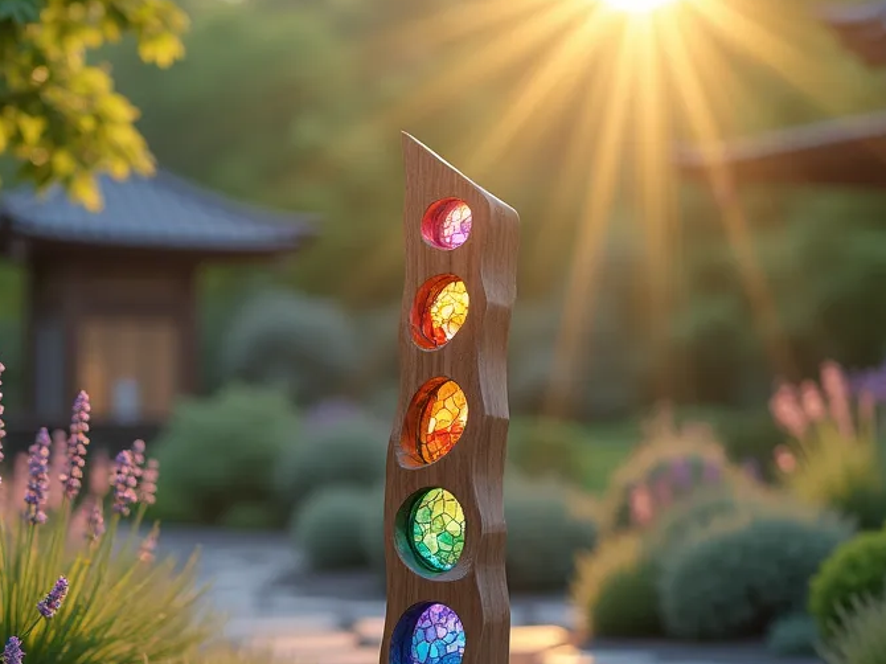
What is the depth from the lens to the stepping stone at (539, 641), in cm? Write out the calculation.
Edges: (509, 640), (570, 638)
Physical span parallel to the image plane ~ 31.4 cm
Span in pixels = sqrt((570 - 509)**2 + (640 - 638)**2) = 61 px
Focal length ~ 1480 px
Depth = focal length * physical span / span in pixels = 1480 * 31.4 / 61 = 761.8 cm
